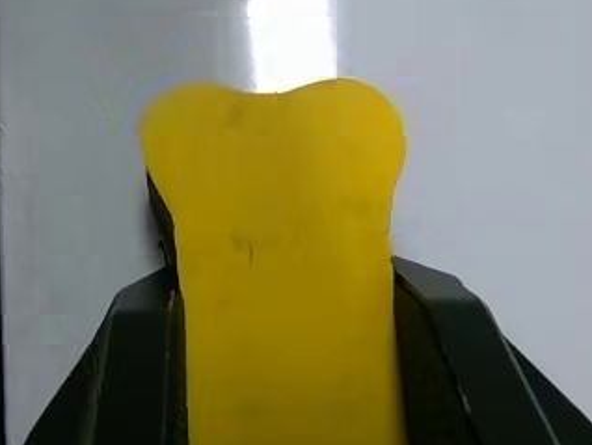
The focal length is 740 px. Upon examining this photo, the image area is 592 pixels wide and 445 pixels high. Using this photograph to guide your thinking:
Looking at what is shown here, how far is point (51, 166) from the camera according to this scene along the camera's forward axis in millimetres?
111

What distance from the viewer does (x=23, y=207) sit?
0.108 metres

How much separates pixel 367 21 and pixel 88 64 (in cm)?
4.7

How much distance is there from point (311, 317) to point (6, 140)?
0.193 ft

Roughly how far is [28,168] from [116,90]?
1.9 centimetres

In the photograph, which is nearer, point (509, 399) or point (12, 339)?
point (509, 399)

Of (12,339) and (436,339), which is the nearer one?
(436,339)

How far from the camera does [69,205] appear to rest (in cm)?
11.0

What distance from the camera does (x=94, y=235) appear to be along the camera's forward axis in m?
0.109

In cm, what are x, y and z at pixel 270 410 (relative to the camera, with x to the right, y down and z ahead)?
(-0.3, 2.0, 7.8)

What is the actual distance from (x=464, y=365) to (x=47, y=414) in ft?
0.131

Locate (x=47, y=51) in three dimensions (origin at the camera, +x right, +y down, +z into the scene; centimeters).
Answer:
(-4.0, -2.8, 11.5)

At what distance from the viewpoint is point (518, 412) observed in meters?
0.068

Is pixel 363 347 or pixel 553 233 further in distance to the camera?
pixel 553 233

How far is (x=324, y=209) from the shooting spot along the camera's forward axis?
0.089m

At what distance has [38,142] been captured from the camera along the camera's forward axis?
11.1cm

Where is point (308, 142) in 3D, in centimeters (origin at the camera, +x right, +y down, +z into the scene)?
(0.1, -1.0, 9.2)

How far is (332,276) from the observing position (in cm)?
8.5

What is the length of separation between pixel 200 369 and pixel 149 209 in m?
0.039

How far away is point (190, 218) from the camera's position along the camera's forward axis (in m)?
0.087

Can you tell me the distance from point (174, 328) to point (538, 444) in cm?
3.7
